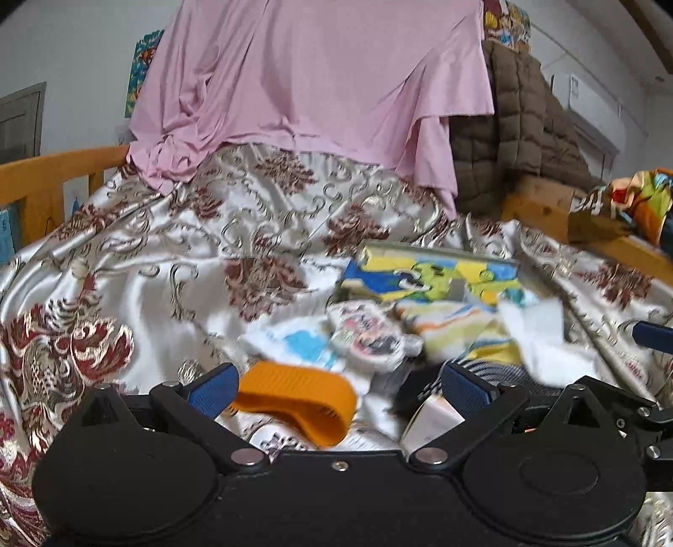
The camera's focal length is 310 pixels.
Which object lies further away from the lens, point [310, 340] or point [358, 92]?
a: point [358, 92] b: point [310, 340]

a

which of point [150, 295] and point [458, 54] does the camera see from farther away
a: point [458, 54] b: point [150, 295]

a

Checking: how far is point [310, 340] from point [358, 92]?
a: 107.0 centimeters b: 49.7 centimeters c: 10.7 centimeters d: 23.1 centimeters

a

